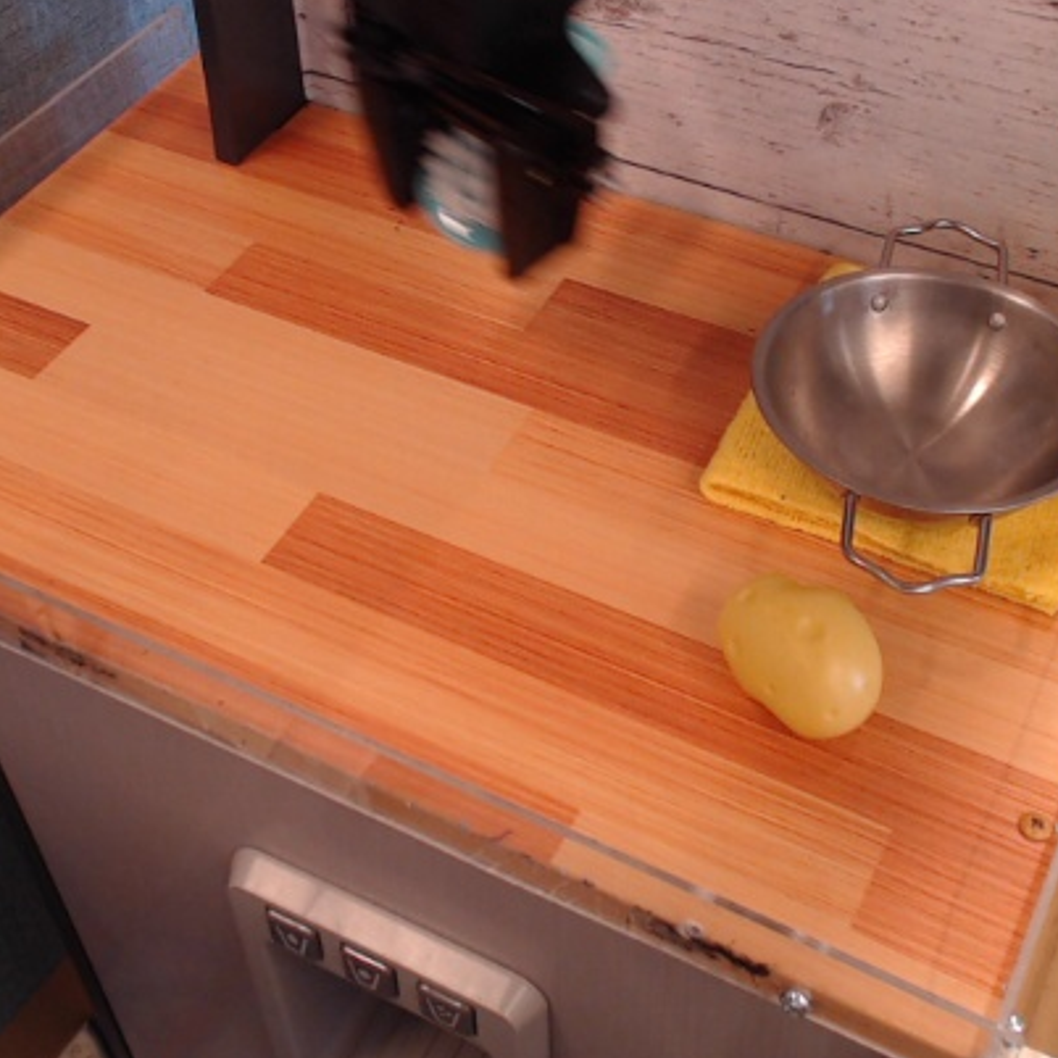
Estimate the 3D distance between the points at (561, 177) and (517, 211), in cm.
1.6
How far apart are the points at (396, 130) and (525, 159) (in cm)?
6.1
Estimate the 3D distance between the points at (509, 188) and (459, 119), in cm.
3.1
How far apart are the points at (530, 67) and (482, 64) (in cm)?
1.3
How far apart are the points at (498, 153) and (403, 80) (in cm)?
4.9
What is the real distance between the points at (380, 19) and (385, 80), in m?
0.02
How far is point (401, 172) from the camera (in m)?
0.48
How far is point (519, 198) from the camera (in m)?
0.43
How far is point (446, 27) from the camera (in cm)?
41.9
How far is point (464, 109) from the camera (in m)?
0.45
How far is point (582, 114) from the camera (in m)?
0.41
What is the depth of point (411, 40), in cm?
43.2
